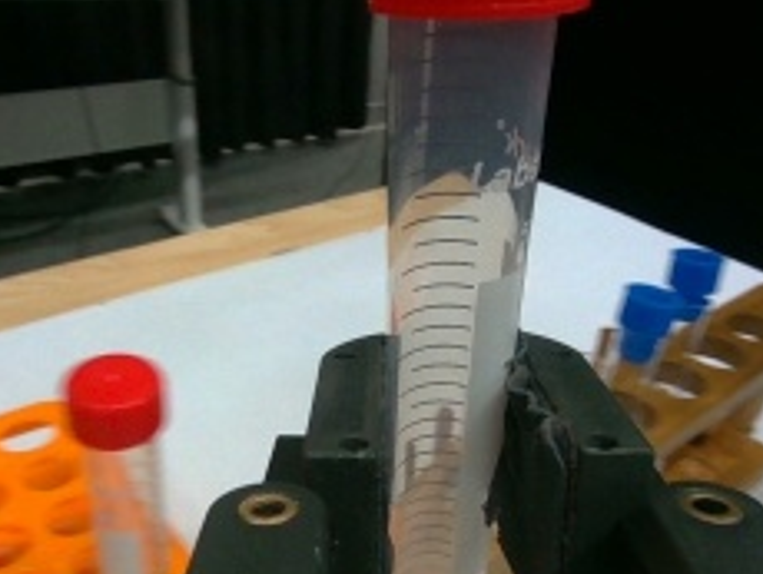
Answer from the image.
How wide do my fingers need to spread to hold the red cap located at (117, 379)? 18 mm
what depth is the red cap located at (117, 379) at 149 mm
